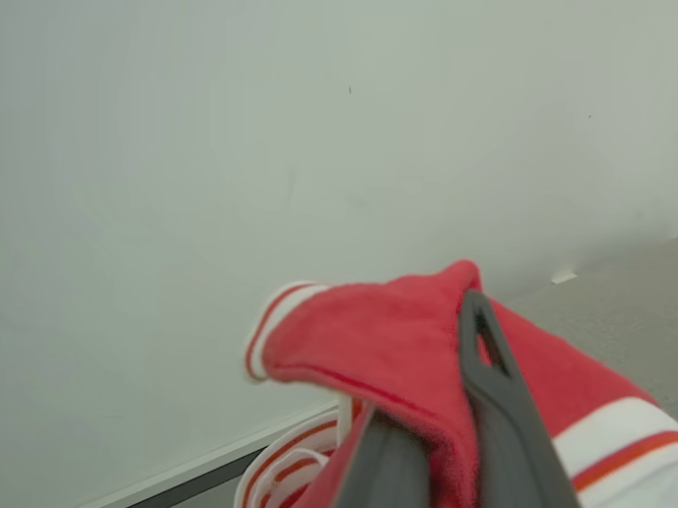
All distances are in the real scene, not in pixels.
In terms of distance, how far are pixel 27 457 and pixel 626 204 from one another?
1232mm

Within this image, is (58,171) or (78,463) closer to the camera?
(58,171)

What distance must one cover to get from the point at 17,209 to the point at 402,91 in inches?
18.34

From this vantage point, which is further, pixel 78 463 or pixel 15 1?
pixel 78 463

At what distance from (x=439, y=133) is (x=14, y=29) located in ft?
1.669

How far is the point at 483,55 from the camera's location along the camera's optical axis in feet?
2.370

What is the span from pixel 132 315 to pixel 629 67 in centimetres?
98.8

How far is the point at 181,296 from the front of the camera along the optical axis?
2.144 ft

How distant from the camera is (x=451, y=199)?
80.8 centimetres

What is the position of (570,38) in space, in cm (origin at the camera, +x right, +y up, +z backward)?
(40.3, 38.3, -79.2)

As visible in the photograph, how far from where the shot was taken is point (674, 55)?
952 millimetres

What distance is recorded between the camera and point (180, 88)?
0.561 m

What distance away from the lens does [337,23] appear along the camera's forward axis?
0.606m

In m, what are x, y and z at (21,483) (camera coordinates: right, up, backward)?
(-0.382, -0.281, -0.649)

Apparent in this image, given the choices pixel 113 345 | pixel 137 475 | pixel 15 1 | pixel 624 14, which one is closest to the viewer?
pixel 15 1

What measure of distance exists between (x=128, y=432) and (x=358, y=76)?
22.09 inches

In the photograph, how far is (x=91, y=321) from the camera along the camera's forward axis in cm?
61.5

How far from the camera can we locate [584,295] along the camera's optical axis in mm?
655

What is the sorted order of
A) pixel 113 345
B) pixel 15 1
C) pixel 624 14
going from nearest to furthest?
pixel 15 1, pixel 113 345, pixel 624 14

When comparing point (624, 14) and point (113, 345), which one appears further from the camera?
point (624, 14)

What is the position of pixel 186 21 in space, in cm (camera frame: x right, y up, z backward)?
(-15.3, 24.0, -53.7)

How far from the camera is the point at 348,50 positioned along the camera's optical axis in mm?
626

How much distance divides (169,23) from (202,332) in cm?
37.3
